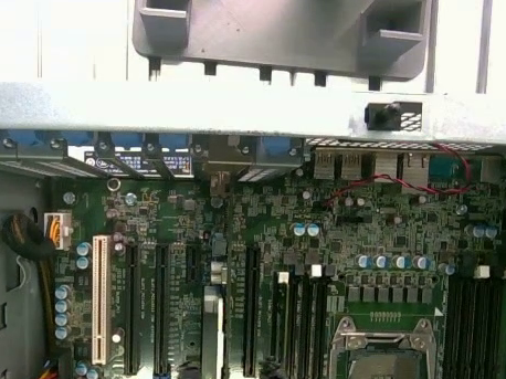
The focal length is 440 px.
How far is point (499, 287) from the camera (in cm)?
30.2
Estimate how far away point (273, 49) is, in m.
0.306
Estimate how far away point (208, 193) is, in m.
0.297
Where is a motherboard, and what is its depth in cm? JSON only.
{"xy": [309, 274], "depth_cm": 29.0}
